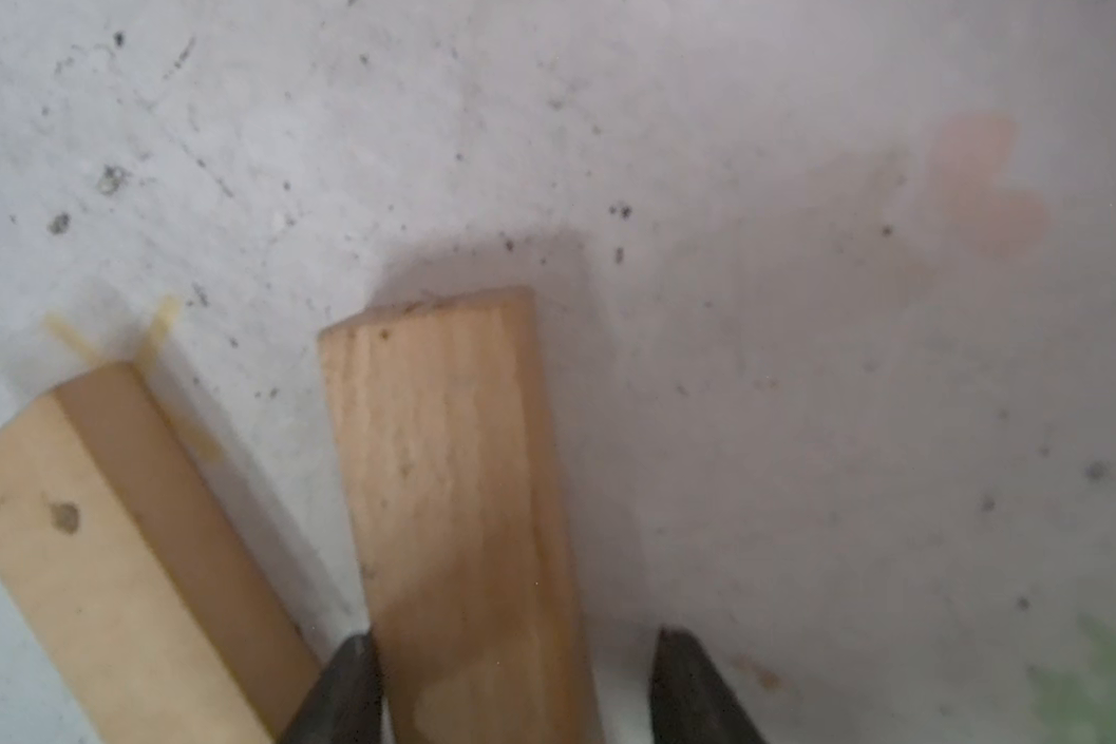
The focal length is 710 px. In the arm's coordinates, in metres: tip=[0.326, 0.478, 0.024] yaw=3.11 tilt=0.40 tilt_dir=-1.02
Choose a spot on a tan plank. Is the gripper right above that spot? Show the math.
Tan plank: at (455, 476)
Going straight down, the gripper lands at: (508, 676)
Gap right in the image ~ -0.005 m
Gap up in the image ~ 0.029 m
Image right, in the arm's axes = (cos(yaw), sin(yaw)) = (cos(3.11), sin(3.11)) = (-1.000, 0.032)
Image up, in the arm's axes = (-sin(yaw), cos(yaw)) = (-0.032, -1.000)
Move = gap right * image right + gap up * image up = -0.005 * (-1.000, 0.032) + 0.029 * (-0.032, -1.000) = (0.004, -0.029) m
Goal = tip + move = (0.326, 0.478) + (0.004, -0.029) = (0.330, 0.449) m
Distance to move = sqrt(0.004**2 + (-0.029)**2) = 0.029 m
Lined up (within 0.02 m)? 0.029 >= 0.02, so no
